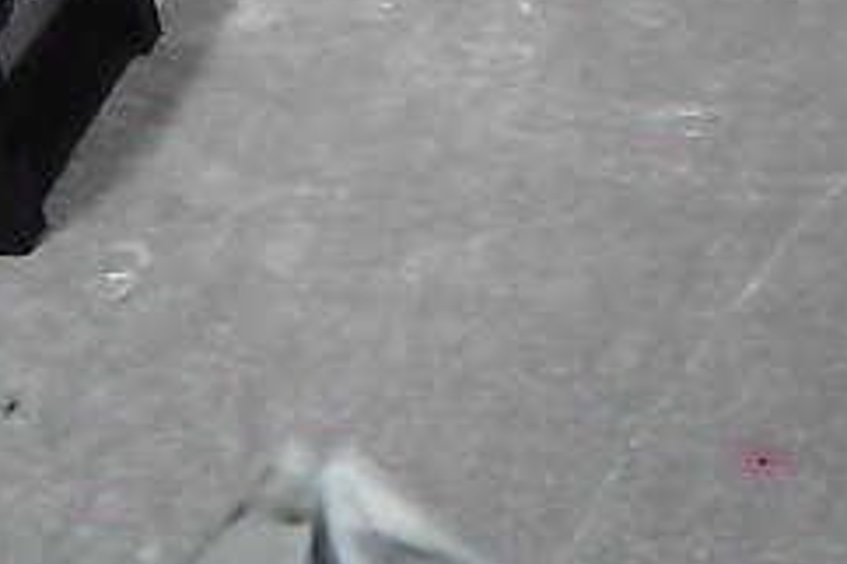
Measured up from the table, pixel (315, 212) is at 0 millimetres.
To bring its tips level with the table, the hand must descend 124 millimetres.
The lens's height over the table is 218 millimetres.
